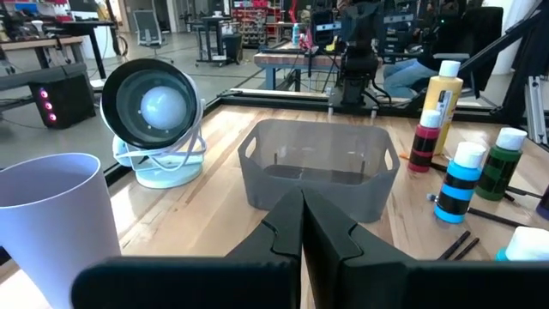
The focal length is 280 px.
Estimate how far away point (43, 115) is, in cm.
297.2
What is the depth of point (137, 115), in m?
0.367
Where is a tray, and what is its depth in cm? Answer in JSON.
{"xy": [319, 172], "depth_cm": 46.4}
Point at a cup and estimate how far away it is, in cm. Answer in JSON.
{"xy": [52, 218], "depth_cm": 18.6}
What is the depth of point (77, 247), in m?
0.207
